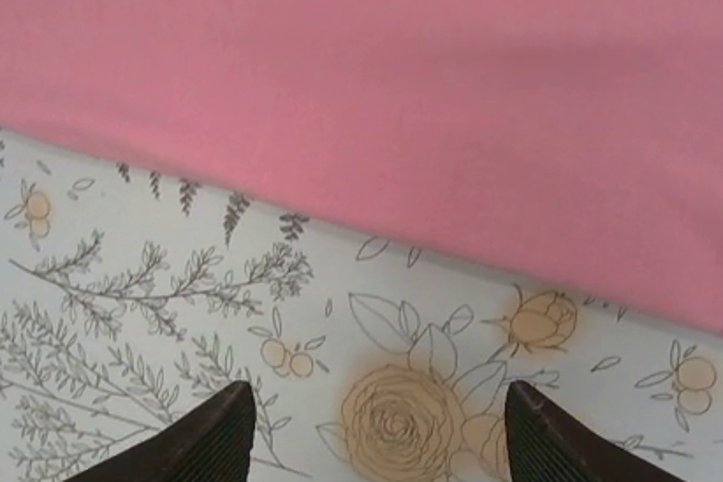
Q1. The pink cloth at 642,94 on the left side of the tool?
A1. No

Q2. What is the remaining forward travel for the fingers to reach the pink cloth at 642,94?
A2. 8.3 centimeters ahead.

